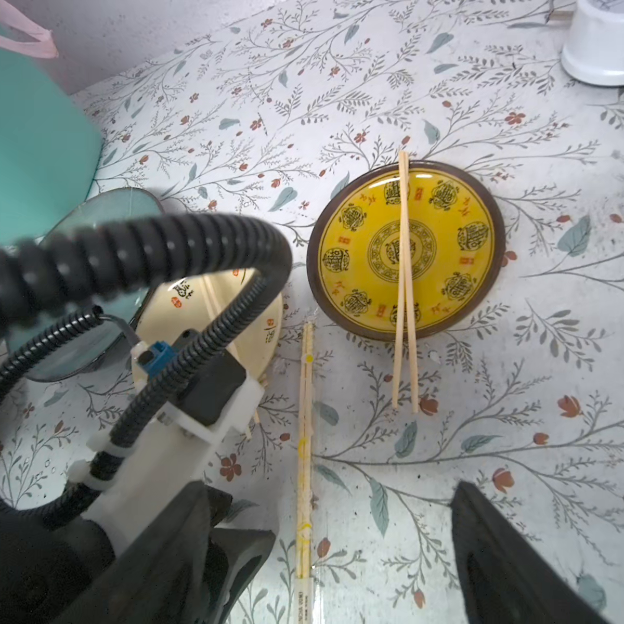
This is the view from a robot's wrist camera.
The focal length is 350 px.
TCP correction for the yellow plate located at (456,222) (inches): right 3.9, up 0.8
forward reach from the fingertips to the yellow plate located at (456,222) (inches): 8.5
